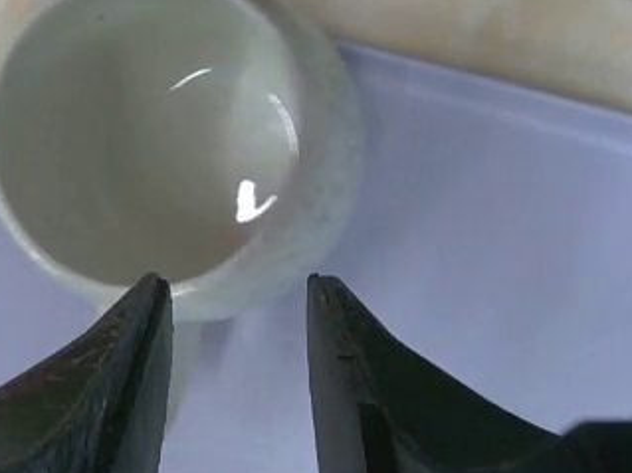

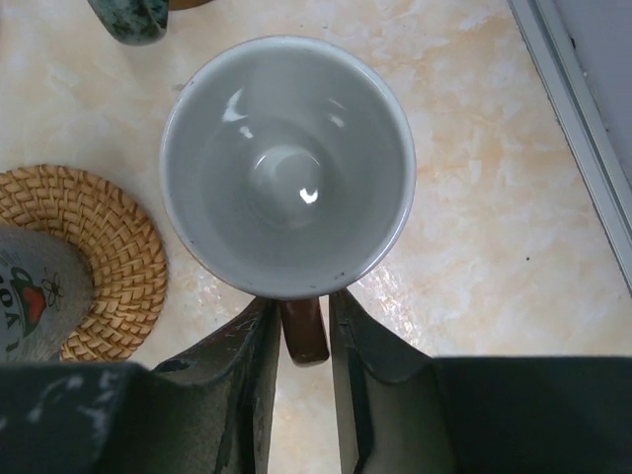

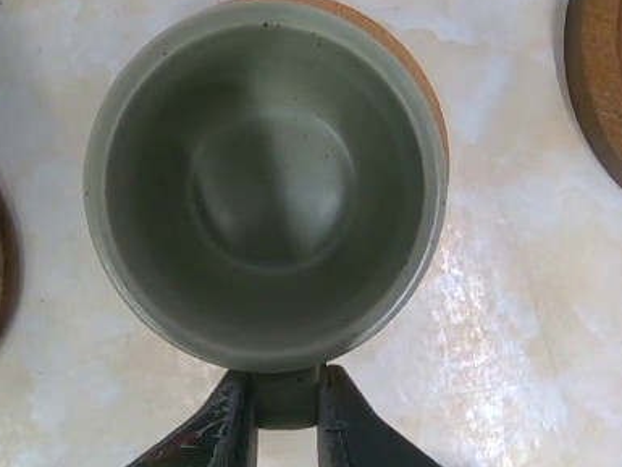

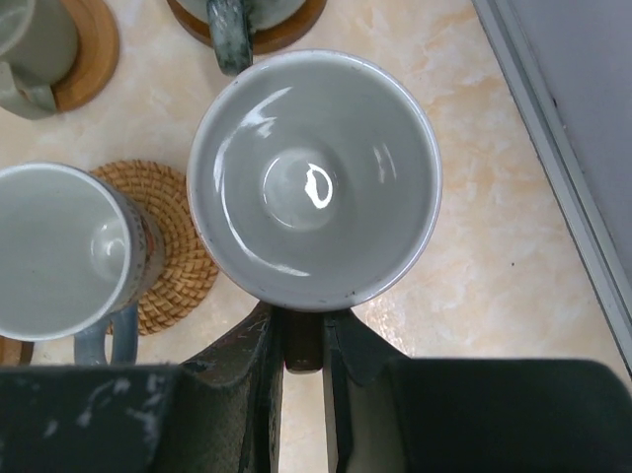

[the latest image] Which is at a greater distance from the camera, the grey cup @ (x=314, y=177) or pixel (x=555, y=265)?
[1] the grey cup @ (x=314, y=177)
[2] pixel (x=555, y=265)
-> [2] pixel (x=555, y=265)
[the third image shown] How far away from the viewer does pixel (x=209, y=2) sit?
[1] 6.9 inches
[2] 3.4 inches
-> [1] 6.9 inches
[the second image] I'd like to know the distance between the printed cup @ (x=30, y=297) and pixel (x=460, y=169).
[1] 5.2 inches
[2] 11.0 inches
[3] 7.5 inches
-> [3] 7.5 inches
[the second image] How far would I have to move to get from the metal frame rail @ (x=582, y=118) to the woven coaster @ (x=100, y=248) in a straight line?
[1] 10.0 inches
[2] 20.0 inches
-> [1] 10.0 inches
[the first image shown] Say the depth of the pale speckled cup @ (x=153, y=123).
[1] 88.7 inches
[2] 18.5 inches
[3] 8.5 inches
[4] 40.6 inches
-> [3] 8.5 inches
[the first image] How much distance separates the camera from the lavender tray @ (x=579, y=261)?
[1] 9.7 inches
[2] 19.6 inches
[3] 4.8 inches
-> [1] 9.7 inches
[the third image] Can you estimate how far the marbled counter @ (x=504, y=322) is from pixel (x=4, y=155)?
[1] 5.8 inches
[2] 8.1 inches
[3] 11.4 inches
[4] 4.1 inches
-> [1] 5.8 inches
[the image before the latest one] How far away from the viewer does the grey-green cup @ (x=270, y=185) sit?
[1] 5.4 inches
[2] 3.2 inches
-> [1] 5.4 inches
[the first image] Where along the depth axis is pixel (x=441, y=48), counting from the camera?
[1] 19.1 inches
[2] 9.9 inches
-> [2] 9.9 inches
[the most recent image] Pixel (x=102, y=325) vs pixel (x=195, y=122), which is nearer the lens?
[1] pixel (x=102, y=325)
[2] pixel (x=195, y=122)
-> [1] pixel (x=102, y=325)
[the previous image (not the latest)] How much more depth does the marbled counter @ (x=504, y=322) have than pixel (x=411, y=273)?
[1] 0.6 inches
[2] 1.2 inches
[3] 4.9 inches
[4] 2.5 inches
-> [4] 2.5 inches
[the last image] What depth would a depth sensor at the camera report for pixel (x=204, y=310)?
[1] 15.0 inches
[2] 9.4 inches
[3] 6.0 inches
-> [2] 9.4 inches
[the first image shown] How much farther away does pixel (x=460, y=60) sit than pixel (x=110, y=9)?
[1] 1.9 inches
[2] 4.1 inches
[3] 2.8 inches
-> [3] 2.8 inches
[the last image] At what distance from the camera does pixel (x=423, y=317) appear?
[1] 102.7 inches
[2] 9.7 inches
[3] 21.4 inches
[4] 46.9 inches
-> [2] 9.7 inches
